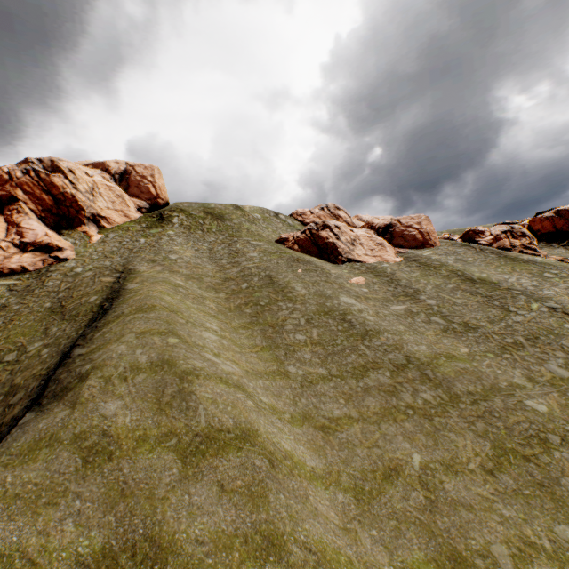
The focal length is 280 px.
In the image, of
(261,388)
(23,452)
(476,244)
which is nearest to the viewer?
(23,452)

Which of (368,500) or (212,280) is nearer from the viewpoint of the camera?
(368,500)

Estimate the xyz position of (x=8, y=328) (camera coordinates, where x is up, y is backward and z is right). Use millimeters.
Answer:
(-3659, -23656, -22954)

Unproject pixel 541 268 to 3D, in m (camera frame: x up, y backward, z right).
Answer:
(1.89, -32.72, 29.60)

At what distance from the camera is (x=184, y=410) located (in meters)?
12.0

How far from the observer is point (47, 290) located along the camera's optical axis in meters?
28.6

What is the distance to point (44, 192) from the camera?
3838cm

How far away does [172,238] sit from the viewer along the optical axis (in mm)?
41469

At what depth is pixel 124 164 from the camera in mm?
50031

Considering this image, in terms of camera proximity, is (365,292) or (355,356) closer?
(355,356)

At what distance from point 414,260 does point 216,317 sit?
2864 centimetres

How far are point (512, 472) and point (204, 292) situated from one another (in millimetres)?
24547

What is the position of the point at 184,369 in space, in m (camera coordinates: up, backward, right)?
(-4.09, -13.70, -4.81)

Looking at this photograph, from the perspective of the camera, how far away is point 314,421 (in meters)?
15.1

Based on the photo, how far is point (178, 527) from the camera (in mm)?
8508

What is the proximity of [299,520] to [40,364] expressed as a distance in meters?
19.0

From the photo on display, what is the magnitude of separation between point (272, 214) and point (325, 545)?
57.9 m

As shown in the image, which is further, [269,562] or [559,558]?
[559,558]

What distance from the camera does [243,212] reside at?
55656 mm

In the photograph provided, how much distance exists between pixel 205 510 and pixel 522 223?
227 ft

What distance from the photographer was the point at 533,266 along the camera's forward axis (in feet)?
109

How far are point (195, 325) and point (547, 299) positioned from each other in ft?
102

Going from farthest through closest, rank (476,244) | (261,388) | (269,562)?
(476,244) → (261,388) → (269,562)
